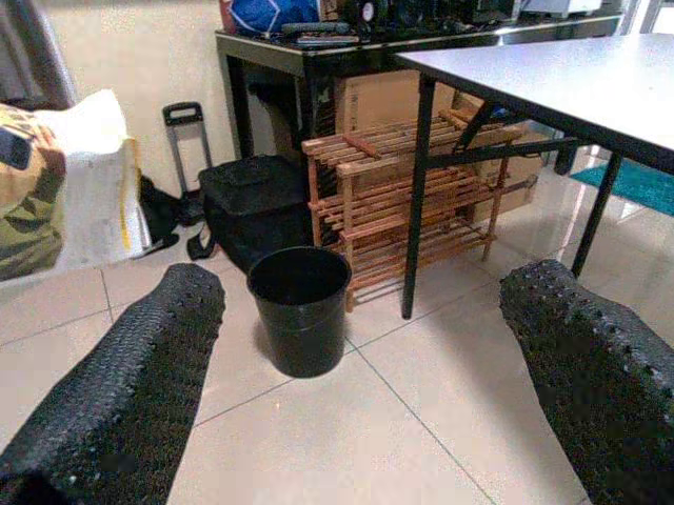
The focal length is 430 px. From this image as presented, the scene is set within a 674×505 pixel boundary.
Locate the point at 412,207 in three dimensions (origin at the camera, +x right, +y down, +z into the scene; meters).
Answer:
(0.177, -0.090, 0.992)

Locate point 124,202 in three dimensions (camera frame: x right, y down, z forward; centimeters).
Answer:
(-11.9, -2.4, 23.7)

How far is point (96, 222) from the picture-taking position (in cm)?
22.7

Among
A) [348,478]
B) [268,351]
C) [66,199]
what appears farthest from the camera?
[268,351]

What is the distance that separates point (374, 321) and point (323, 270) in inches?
8.63

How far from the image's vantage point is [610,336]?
69 mm

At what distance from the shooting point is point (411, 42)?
45.80 inches

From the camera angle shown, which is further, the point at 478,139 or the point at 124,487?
the point at 478,139

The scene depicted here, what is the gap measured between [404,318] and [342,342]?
21.8 cm

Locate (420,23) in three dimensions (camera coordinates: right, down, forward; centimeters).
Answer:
(25.7, -68.4, 129.4)

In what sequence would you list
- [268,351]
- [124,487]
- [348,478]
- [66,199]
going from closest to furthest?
[124,487]
[66,199]
[348,478]
[268,351]

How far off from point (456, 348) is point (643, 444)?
1.048 meters

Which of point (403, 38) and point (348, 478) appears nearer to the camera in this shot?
point (348, 478)

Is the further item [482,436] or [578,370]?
[482,436]

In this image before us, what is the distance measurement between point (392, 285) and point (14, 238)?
3.704 ft

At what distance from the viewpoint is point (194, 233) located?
1.547 metres

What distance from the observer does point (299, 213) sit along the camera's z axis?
51.16 inches

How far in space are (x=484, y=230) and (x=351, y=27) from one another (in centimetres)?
78.9

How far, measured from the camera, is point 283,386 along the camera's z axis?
976 mm

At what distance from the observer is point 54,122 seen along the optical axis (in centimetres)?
19.9

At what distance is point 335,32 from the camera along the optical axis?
46.48 inches

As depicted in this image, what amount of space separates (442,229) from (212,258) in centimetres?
76.5

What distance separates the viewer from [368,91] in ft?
3.888
